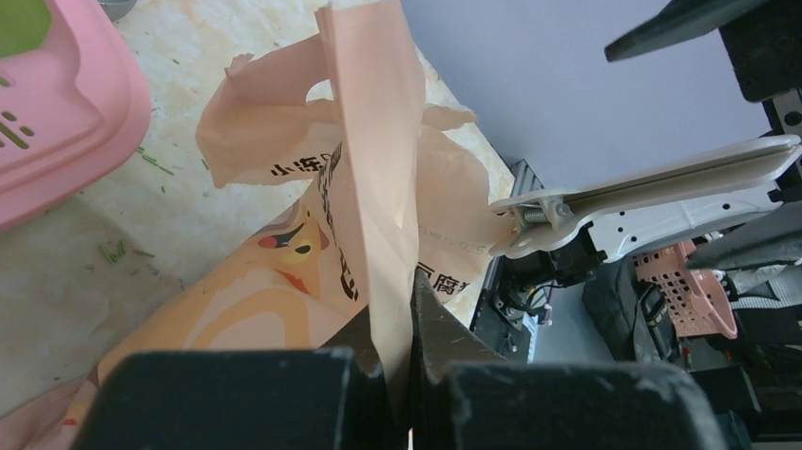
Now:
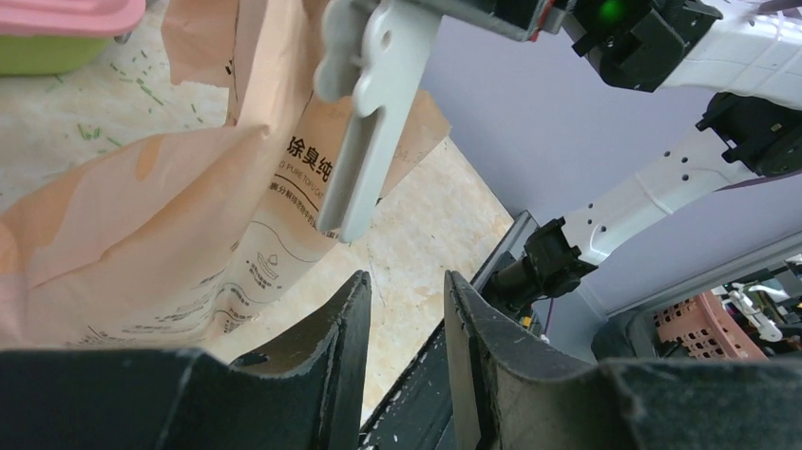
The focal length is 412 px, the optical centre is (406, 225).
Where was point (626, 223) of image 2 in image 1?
[650, 235]
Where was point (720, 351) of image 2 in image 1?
[687, 288]
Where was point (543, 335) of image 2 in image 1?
[547, 305]
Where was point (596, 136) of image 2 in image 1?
[605, 91]
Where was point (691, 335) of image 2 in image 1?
[665, 276]
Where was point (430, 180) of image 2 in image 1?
hidden
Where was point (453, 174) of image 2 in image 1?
[460, 141]
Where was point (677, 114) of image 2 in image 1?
[693, 74]
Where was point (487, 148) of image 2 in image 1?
[488, 96]
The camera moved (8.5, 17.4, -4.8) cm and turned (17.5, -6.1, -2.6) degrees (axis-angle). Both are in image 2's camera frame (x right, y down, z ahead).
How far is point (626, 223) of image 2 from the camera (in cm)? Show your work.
Same point in image 1: (650, 235)
Lens distortion: small
With the camera's turn undone = (650, 235) rotated by (-17.5, 6.1, 2.6) degrees = (728, 386)
Shift in y = 386 - 223 = 163 px
Pixels from centre = 386 - 225 = 161 px
Depth = (focal length * move down - pixels from centre * move ahead) / shift = (412 * 17.4 - 161 * (-4.8)) / 163 = (7168.8 - (-772.8)) / 163 = 7941.6 / 163 = 48.7 cm
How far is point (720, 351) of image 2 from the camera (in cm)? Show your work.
Same point in image 1: (687, 288)
Lens distortion: small
With the camera's turn undone = (687, 288) rotated by (-17.5, 6.1, 2.6) degrees = (788, 458)
Shift in y = 458 - 351 = 107 px
Pixels from centre = 458 - 225 = 233 px
Depth = (focal length * move down - pixels from centre * move ahead) / shift = (412 * 17.4 - 233 * (-4.8)) / 107 = (7168.8 - (-1118.4)) / 107 = 8287.2 / 107 = 77.5 cm
